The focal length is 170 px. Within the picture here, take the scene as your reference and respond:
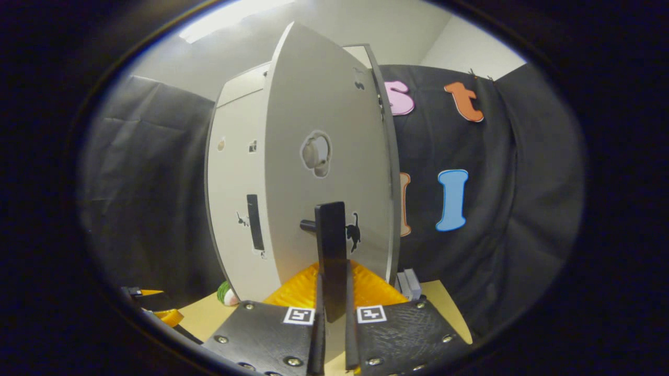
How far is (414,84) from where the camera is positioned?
53.1 cm

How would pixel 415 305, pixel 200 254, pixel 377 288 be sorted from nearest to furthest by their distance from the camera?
1. pixel 415 305
2. pixel 377 288
3. pixel 200 254

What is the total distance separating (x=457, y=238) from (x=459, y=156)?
1.250 ft

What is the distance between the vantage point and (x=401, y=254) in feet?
2.027

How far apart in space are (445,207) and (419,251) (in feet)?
0.775

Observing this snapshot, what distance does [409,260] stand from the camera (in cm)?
61.3

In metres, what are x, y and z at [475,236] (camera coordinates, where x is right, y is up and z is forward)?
(0.607, -0.219, 0.511)

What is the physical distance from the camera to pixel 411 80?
1.745 ft

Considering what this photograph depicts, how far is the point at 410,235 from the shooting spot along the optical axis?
60.1 centimetres

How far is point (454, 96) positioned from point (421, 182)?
19.31 inches

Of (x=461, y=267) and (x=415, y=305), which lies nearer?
(x=415, y=305)

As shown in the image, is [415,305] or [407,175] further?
[407,175]

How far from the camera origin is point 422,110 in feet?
1.758

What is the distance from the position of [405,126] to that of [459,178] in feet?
1.031

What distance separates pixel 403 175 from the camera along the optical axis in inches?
22.91

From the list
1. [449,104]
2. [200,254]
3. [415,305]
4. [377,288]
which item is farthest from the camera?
[200,254]

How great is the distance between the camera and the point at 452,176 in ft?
1.740

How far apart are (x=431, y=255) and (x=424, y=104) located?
0.720 meters

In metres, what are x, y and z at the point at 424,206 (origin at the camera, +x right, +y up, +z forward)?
(0.341, -0.062, 0.575)

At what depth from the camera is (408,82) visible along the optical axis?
21.08 inches

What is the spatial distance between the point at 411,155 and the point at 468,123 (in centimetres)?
33.4

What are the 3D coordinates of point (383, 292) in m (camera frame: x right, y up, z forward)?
(0.030, -0.071, 0.084)
